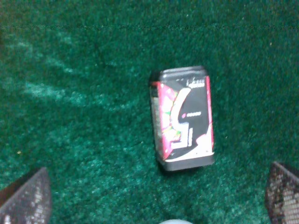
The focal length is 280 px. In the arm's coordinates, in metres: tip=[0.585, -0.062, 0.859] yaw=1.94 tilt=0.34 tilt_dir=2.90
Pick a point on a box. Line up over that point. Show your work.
Box: at (184, 119)
Spot straight below the gripper: (123, 131)
Gap right in the image ≈ 0.043 m
Gap up in the image ≈ 0.016 m
Image right, in the arm's axes = (cos(yaw), sin(yaw)) = (cos(1.94), sin(1.94)) = (-0.361, 0.933)
Image up, in the arm's axes = (-sin(yaw), cos(yaw)) = (-0.933, -0.361)
Move = gap right · image right + gap up · image up = 0.043 · (-0.361, 0.933) + 0.016 · (-0.933, -0.361) = (-0.030, 0.034) m
Target = tip + move = (0.585, -0.062) + (-0.030, 0.034) = (0.555, -0.028) m
Length of the move = √((-0.030)² + 0.034²) = 0.045 m
Lined up before the move (within 0.02 m)? 0.045 ≥ 0.02, so no
